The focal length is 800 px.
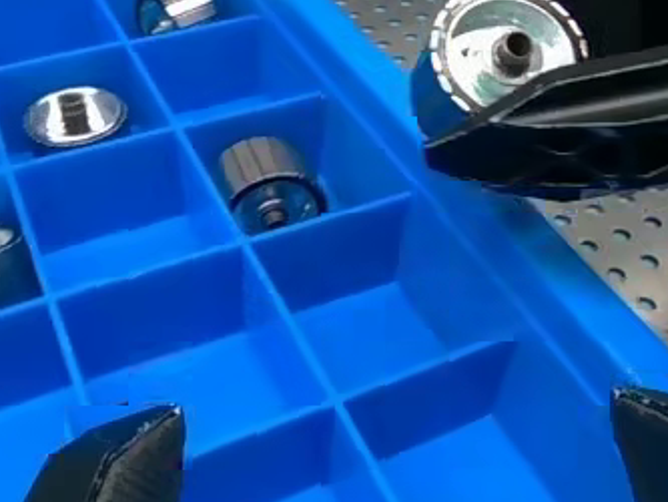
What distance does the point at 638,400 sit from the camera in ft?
0.324

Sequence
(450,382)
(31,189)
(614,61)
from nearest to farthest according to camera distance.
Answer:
(614,61), (450,382), (31,189)

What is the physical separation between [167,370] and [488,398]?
0.295ft

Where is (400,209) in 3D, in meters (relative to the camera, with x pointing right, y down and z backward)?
(0.019, -0.011, -0.231)

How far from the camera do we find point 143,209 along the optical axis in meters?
0.260

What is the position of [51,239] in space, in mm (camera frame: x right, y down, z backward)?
(-90, -3, -251)

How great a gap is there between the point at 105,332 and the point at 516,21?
5.08 inches

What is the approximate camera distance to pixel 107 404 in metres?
0.213

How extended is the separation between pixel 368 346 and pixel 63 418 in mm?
88

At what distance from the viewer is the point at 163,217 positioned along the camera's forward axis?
0.266 m

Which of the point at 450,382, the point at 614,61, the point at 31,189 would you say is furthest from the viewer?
the point at 31,189

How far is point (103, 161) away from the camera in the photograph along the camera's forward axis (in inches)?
9.58

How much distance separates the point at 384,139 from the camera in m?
0.239

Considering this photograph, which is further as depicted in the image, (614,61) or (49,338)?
(49,338)

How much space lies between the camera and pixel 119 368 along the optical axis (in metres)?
0.221

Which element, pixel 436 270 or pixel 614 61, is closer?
pixel 614 61

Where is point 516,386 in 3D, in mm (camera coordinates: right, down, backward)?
(46, 35, -201)

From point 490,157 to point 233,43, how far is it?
15.6 centimetres

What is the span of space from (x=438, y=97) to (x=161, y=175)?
0.355ft

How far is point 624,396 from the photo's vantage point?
0.334 feet

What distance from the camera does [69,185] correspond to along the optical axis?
0.798 feet

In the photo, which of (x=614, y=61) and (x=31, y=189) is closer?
(x=614, y=61)
